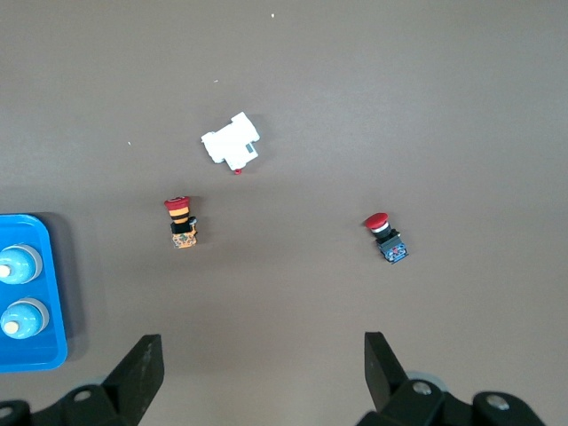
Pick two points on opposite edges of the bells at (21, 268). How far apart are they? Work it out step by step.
Actual size: about 6.0 cm
Opposite edges: (21, 245), (21, 283)
Size in pixels = 283 - 245 = 38 px
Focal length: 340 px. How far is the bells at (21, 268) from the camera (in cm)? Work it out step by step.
Distance from the camera = focal length * actual size / size in pixels = 340 * 6.0 / 38 = 53.7 cm
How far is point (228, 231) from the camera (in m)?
0.564
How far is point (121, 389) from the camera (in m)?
0.113
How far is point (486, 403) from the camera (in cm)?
9.5
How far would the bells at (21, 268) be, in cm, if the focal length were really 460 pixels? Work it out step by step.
Distance from the camera = focal length * actual size / size in pixels = 460 * 6.0 / 38 = 72.6 cm
